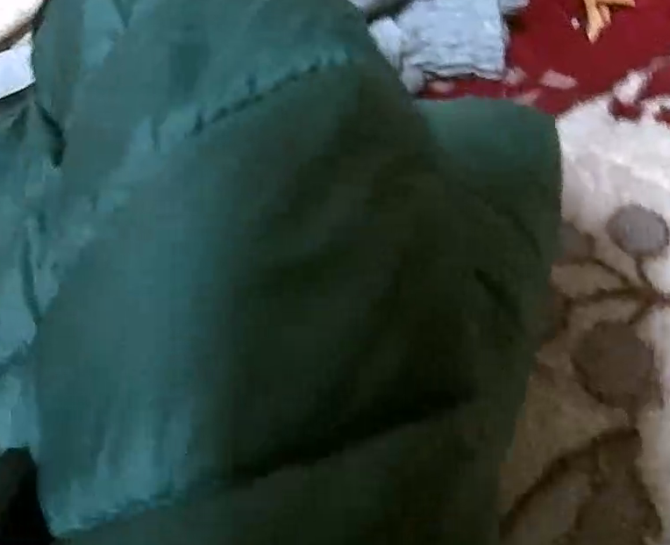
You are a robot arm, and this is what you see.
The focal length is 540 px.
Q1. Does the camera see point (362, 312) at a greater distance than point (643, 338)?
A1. nope

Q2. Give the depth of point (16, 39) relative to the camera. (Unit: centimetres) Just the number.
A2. 29.6

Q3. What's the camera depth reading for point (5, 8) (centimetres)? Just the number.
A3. 28.1

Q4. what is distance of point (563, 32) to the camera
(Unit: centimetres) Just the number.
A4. 26.1

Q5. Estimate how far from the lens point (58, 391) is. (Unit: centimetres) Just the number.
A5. 7.3

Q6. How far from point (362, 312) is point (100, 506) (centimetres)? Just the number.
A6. 4.3

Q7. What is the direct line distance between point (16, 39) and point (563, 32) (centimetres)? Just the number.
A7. 34.4

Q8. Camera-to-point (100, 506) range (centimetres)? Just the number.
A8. 6.1

